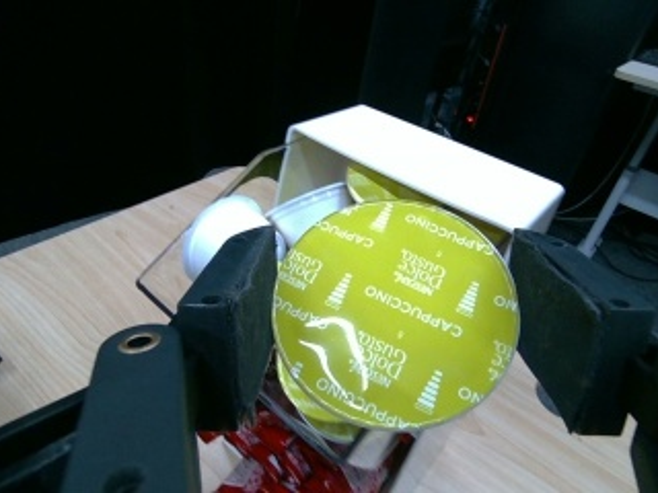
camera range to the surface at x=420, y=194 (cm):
22.3
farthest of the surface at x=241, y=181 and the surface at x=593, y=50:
surface at x=593, y=50
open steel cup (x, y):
no open steel cup in this image
